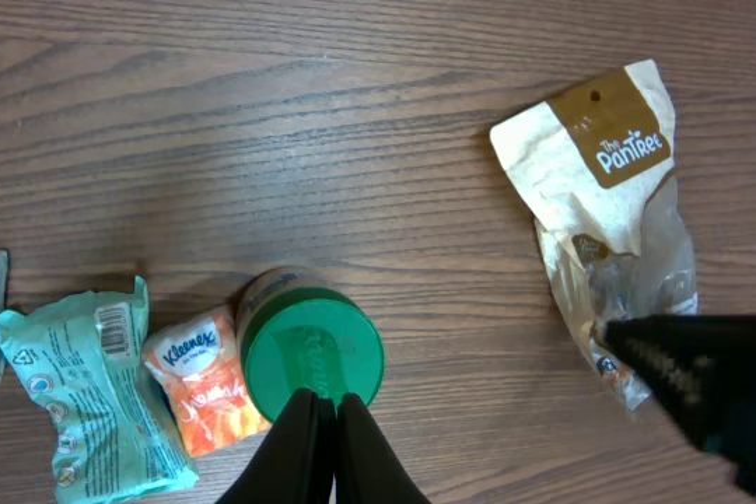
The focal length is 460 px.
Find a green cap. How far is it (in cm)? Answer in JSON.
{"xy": [312, 350], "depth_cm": 20.5}
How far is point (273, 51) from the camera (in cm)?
26.3
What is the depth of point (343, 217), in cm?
28.7
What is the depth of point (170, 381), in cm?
24.5
